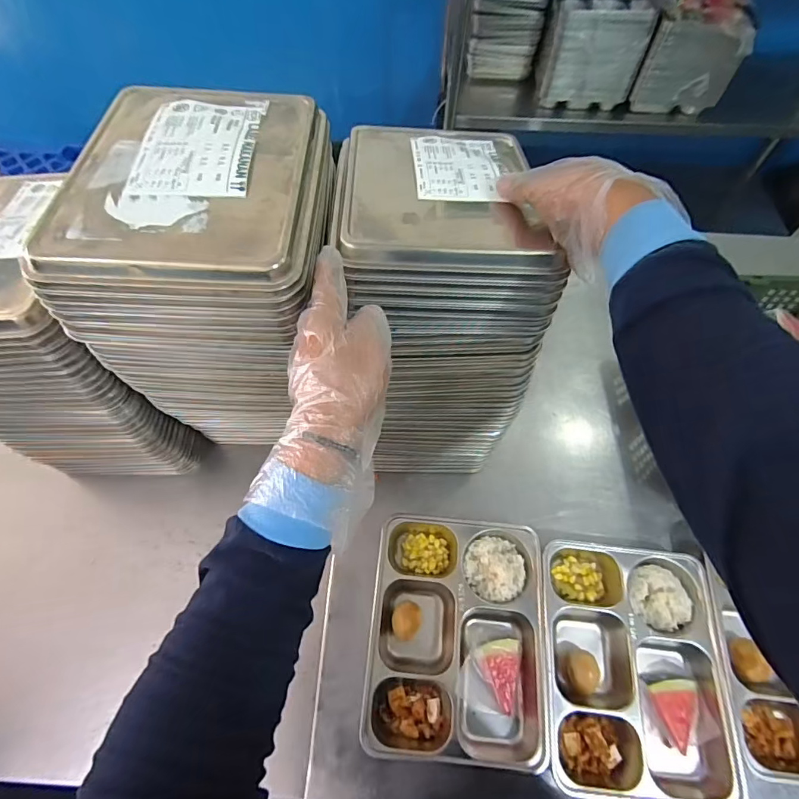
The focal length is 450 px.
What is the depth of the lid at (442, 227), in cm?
47.7
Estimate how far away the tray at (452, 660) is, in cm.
60.0
